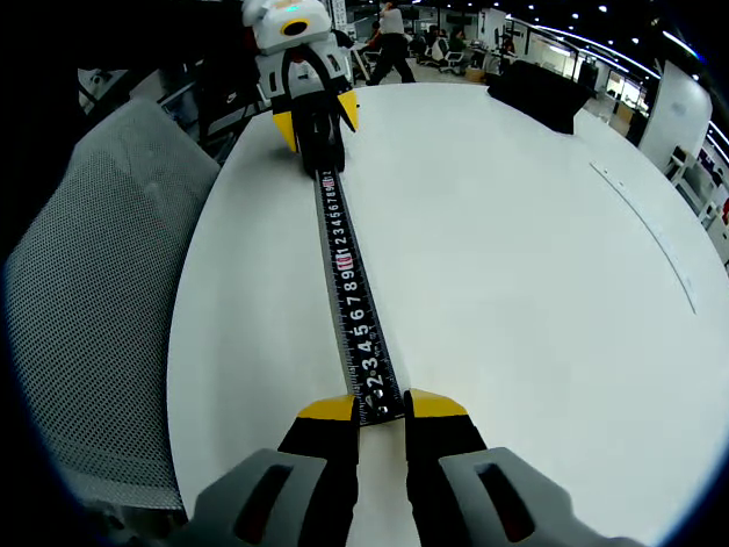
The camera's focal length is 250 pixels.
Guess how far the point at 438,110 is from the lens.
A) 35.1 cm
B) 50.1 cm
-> A)
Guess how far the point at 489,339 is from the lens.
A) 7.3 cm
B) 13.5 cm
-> B)
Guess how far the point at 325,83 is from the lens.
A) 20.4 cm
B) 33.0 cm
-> A)
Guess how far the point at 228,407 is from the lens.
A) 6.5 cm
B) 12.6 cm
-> B)
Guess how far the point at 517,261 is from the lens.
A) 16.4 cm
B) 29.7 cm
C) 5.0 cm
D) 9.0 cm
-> A)
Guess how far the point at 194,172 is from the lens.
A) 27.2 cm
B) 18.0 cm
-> A)
